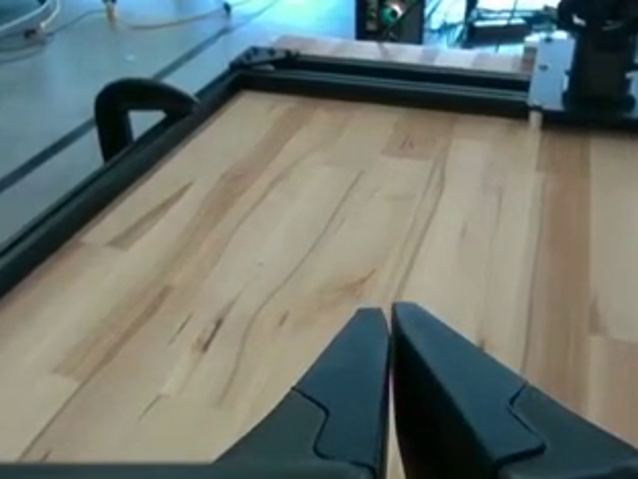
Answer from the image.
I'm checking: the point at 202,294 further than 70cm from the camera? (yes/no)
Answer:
no
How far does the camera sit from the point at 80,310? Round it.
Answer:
42cm
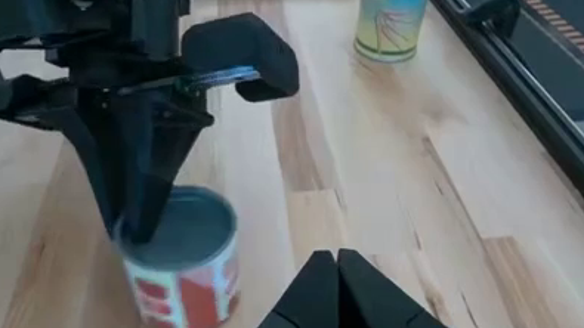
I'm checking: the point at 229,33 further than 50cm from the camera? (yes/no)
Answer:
no
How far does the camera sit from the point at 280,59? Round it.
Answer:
24cm
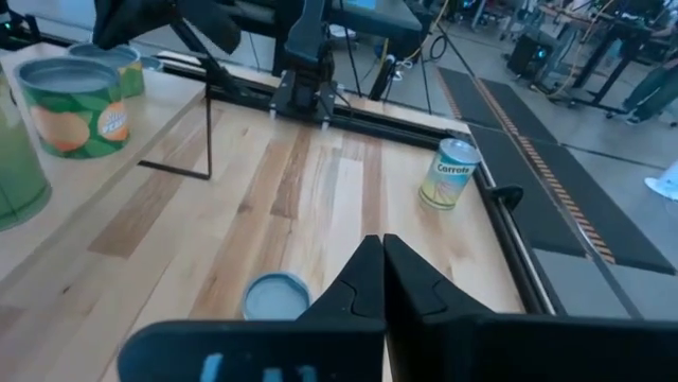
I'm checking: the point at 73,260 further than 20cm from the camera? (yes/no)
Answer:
yes
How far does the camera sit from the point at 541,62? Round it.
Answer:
462cm
